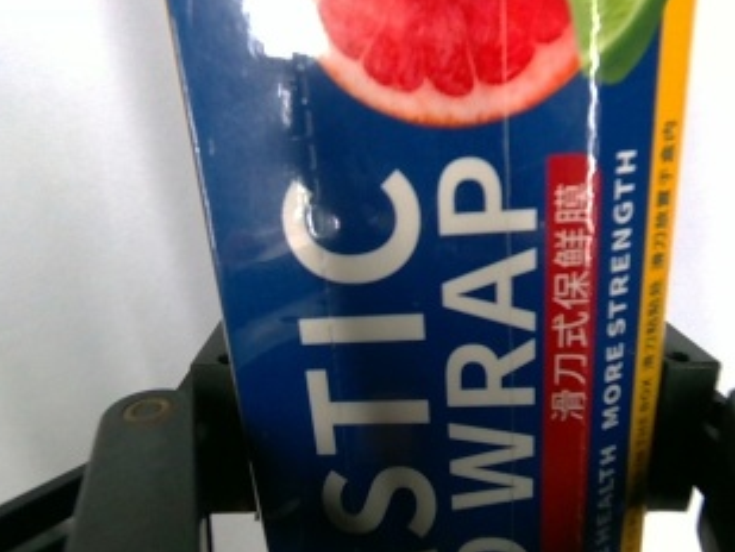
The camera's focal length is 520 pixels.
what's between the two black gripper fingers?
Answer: a box of wrap is between the gripper fingers.
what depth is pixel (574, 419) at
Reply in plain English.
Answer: From the viewpoint of this photo, pixel (574, 419) is 6.6 cm away.
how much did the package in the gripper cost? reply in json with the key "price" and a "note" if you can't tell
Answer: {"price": null, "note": "can't tell the price from the photo"}
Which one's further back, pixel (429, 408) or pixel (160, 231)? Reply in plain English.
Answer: Of pixel (429, 408) and pixel (160, 231), the more remote from the camera is pixel (160, 231).
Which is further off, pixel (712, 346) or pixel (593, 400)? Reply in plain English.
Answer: Looking at pixel (712, 346) and pixel (593, 400), the one further back is pixel (712, 346).
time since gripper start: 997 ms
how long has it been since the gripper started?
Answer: it's been 997 ms since the gripper started.
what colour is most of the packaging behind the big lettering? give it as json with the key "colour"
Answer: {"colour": "blue"}
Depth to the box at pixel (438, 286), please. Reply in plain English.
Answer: The distance between the lens and the box at pixel (438, 286) is 6.2 cm.
